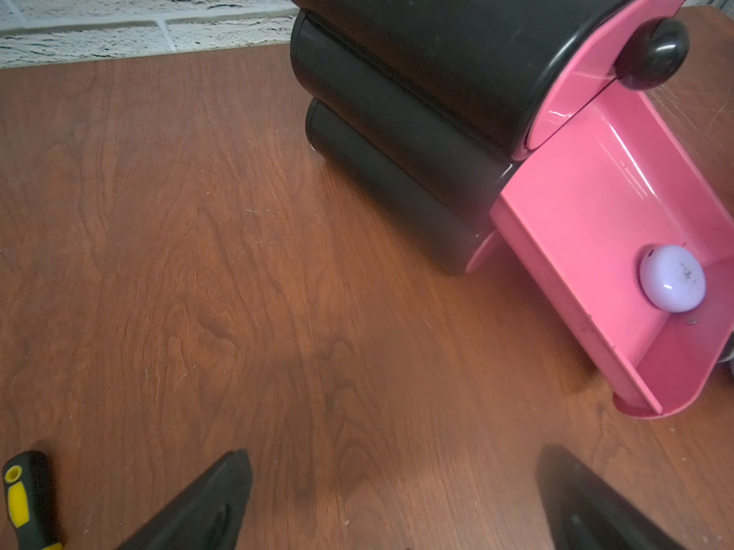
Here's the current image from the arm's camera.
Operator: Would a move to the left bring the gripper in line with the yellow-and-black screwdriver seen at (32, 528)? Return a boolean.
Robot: true
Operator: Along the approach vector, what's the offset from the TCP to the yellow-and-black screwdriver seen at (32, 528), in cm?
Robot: 3 centimeters or so.
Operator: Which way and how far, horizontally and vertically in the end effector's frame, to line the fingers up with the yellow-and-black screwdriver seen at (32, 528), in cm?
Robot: It's 21 centimeters left and 11 centimeters down.
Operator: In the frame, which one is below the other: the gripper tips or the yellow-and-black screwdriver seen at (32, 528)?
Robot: In the frame, the yellow-and-black screwdriver seen at (32, 528) is below the gripper tips.
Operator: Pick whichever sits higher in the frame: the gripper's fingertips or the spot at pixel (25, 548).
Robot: The gripper's fingertips are higher in the frame.
